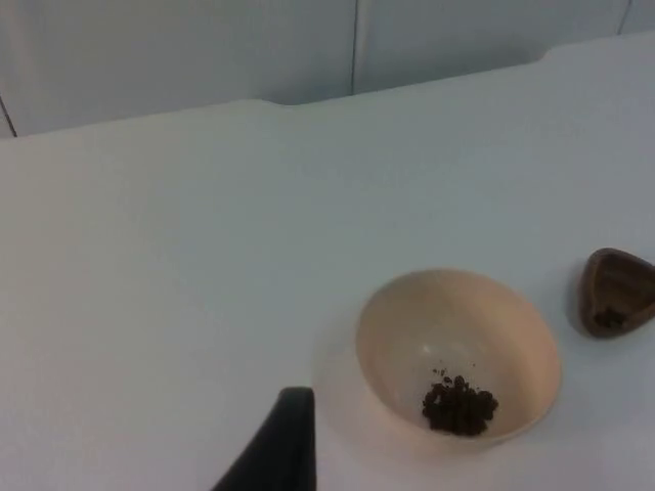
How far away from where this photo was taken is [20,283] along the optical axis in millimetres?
553

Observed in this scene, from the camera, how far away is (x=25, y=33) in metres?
0.615

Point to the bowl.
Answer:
(459, 356)

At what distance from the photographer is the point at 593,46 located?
2.840ft

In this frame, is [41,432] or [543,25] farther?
[543,25]

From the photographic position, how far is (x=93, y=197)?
63.0cm

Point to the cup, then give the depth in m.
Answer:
(614, 305), 0.547 m

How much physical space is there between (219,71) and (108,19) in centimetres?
12.7

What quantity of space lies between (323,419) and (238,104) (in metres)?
0.419

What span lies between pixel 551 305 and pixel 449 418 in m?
0.156

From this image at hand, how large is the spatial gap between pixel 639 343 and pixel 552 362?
138 millimetres

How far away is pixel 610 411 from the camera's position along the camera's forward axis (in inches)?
19.23

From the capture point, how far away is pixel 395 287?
0.480m

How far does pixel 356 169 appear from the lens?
0.673 m

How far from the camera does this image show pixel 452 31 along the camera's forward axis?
78.3 centimetres

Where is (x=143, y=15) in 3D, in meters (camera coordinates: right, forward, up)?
(-0.190, 0.642, 0.244)

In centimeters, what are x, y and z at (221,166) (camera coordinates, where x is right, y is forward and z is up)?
(-11.7, 66.9, 9.7)

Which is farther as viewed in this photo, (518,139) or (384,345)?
(518,139)

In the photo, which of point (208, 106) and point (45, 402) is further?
point (208, 106)
